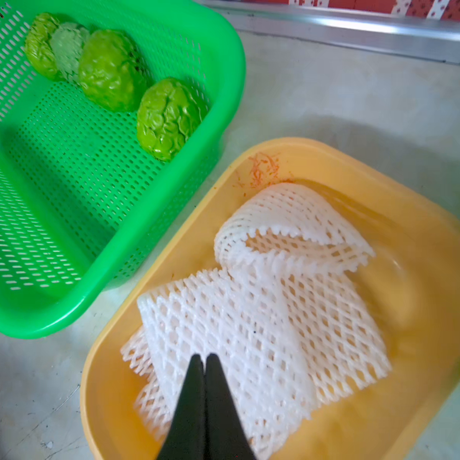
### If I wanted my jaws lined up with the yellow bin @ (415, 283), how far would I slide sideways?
From here, 5.7 inches right.

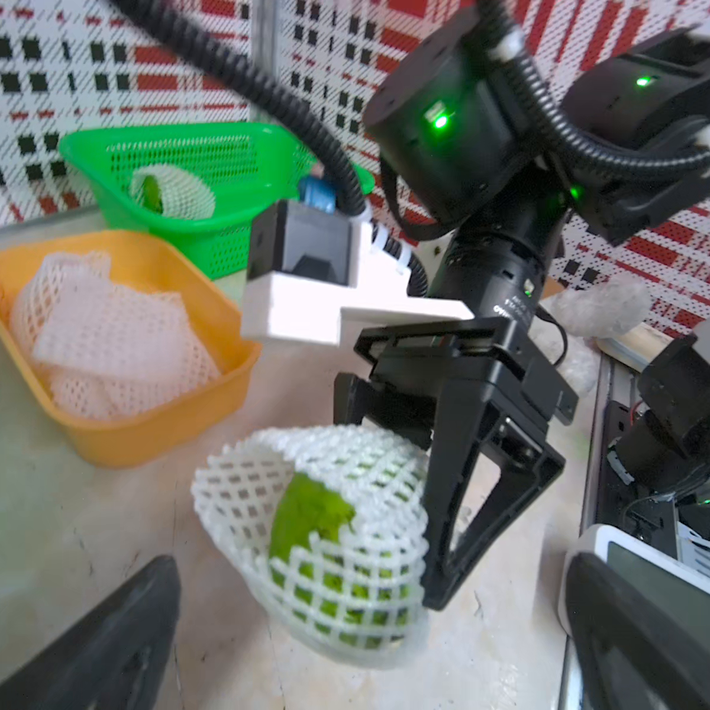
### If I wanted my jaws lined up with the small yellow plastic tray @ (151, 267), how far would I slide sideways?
From here, 9.7 inches left.

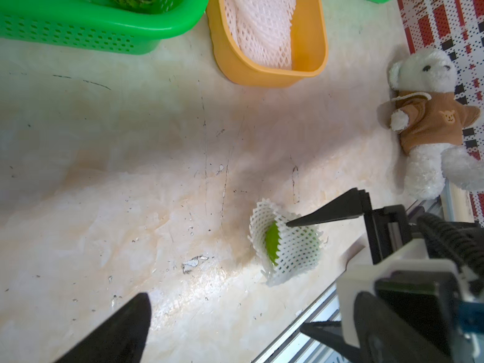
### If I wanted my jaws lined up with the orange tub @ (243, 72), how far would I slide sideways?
From here, 0.4 inches left.

